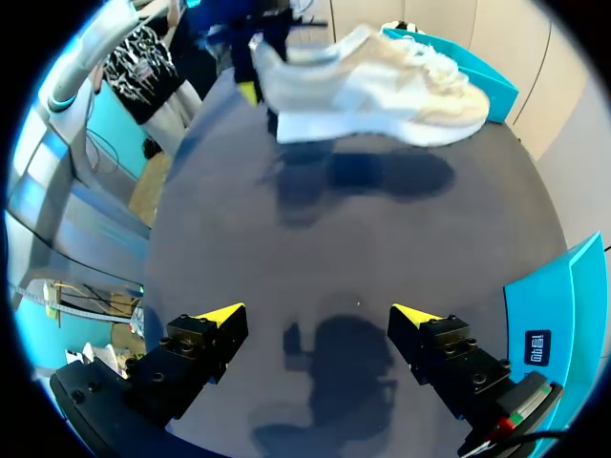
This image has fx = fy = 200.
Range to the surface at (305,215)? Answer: Depth: 0.289m.
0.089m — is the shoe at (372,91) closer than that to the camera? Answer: Nope
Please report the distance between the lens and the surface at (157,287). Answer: 0.272m, roughly.
